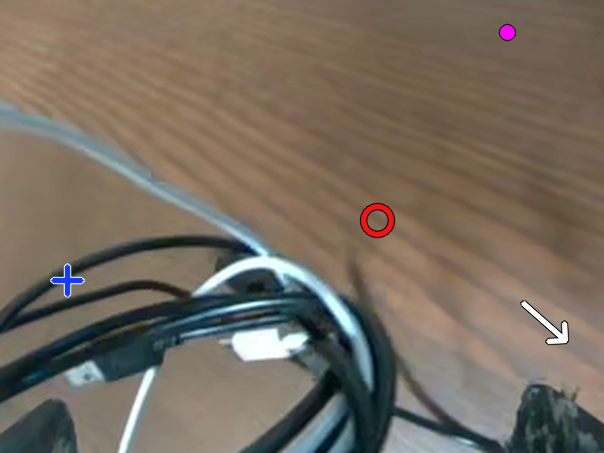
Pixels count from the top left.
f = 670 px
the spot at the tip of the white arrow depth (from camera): 27.4 centimetres
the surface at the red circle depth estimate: 33.8 centimetres
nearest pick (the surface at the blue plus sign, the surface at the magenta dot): The surface at the magenta dot
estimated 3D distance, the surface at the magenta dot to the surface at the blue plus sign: 33.0 centimetres
